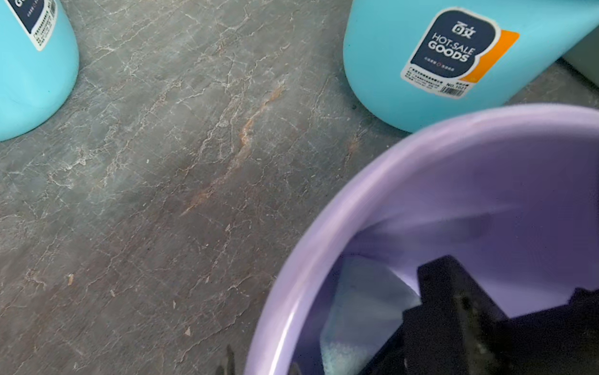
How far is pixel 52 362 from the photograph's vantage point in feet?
0.725

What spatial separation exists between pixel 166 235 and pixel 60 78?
7.08 inches

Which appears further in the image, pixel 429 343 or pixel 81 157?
pixel 81 157

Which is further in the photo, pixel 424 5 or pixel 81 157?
pixel 81 157

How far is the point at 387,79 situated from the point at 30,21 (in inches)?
11.94

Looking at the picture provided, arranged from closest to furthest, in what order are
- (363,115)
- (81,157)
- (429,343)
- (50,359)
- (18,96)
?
(429,343) → (50,359) → (18,96) → (81,157) → (363,115)

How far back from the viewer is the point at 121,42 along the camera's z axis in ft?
1.182

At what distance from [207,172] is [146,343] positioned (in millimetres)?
152

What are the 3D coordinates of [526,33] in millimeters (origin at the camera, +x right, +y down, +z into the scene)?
(142, -91, 234)

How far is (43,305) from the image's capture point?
0.236 metres

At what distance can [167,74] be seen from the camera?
35.0cm

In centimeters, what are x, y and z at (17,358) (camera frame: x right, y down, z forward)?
(-22.2, 12.7, 21.7)

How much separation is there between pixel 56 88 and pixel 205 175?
0.539 ft

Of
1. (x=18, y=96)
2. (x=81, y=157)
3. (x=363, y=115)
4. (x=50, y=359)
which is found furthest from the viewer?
(x=363, y=115)

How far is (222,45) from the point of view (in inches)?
14.86

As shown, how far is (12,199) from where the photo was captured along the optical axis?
26.6 cm

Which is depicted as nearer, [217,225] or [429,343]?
[429,343]

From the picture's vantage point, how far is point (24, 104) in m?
0.266

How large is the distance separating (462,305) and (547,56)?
0.746 ft

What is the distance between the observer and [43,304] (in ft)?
0.774

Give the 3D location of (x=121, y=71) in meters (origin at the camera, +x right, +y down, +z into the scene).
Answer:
(-0.200, -0.121, 0.343)

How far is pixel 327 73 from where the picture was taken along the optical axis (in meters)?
0.381

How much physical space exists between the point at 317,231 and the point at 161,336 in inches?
8.60
